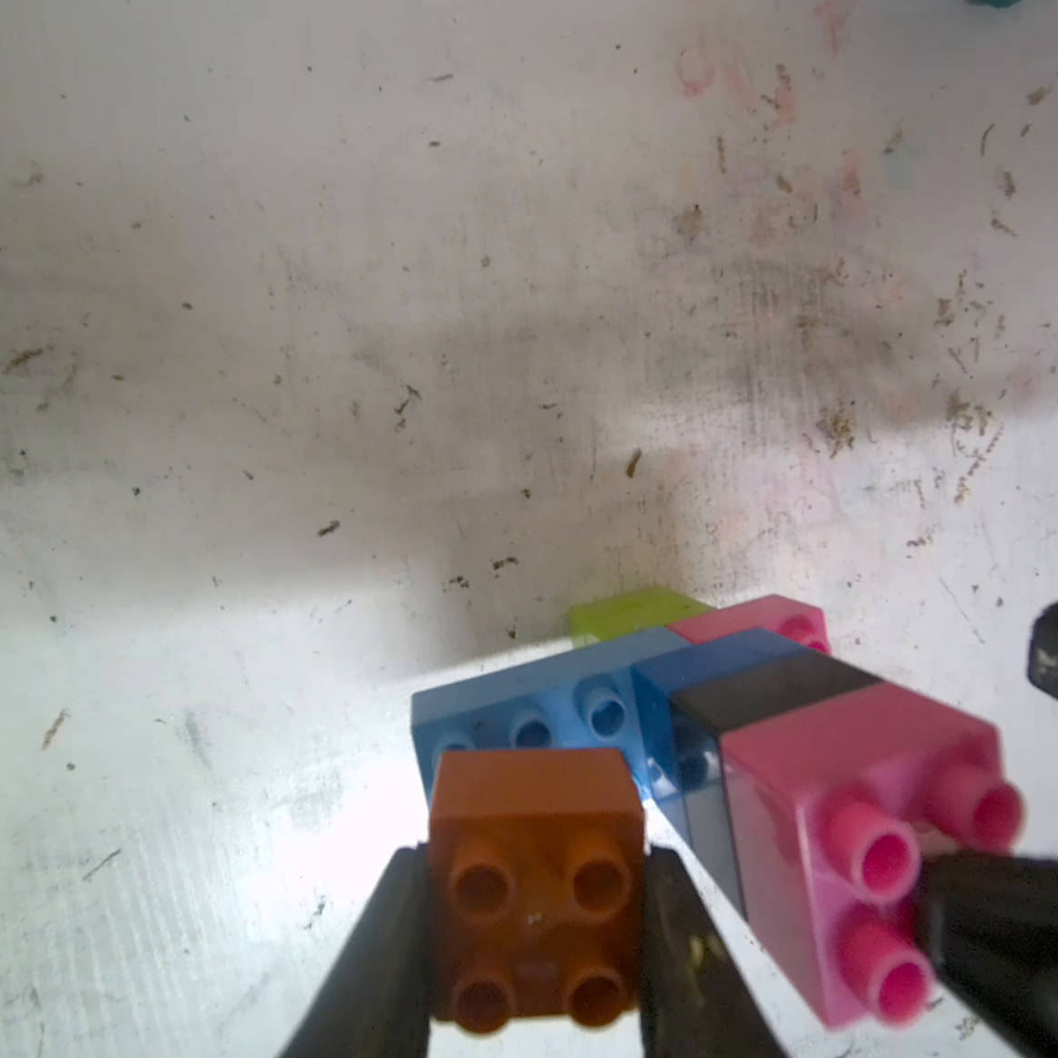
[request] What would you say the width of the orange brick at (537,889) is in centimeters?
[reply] Roughly 2.9 cm
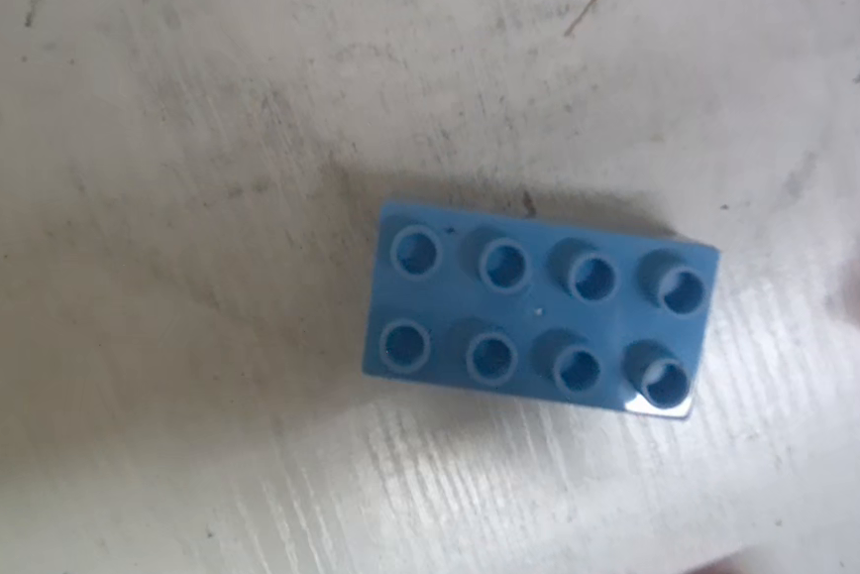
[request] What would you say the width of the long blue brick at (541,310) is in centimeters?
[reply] Roughly 3.1 cm
